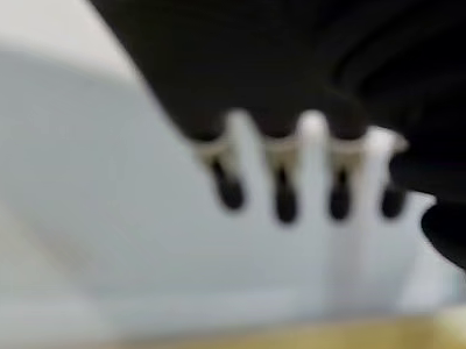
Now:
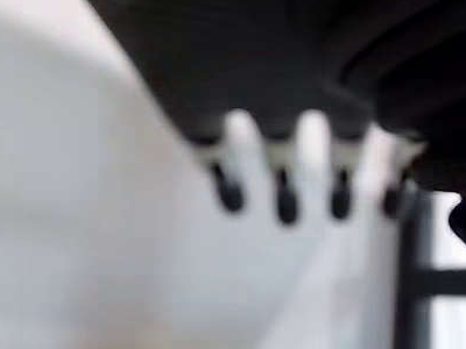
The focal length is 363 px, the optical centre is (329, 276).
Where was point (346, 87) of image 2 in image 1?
on the gripper
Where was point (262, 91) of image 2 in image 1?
on the gripper
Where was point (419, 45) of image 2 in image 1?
on the gripper
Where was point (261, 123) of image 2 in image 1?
on the gripper
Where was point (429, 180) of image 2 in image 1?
on the gripper
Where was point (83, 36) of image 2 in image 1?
hidden
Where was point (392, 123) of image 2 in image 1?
on the gripper
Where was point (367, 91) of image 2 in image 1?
on the gripper
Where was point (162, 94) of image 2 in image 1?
on the gripper
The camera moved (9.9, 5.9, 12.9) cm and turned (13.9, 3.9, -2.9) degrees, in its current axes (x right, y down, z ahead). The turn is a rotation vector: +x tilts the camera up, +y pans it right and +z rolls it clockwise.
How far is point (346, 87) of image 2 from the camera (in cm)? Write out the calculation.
Match in image 1: it moves with the camera, so can't triangulate
Depth ~ 7.7 cm
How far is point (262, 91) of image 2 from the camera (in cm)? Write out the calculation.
Match in image 1: it moves with the camera, so can't triangulate
Depth ~ 9.1 cm
